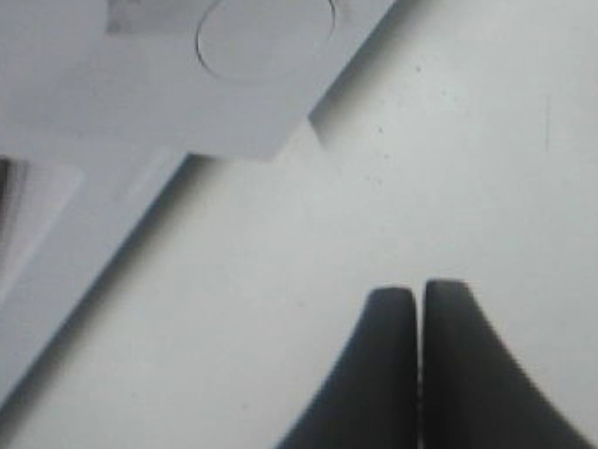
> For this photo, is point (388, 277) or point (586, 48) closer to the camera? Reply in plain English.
Out of point (388, 277) and point (586, 48), closest to the camera is point (586, 48).
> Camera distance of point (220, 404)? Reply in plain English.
The scene depth at point (220, 404) is 28.7cm.
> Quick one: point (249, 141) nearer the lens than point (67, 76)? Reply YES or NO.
NO.
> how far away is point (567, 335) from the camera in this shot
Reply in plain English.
From the viewpoint of this photo, point (567, 335) is 19.0cm away.
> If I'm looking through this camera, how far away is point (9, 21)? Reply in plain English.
The distance from the camera to point (9, 21) comes out to 17.1cm.
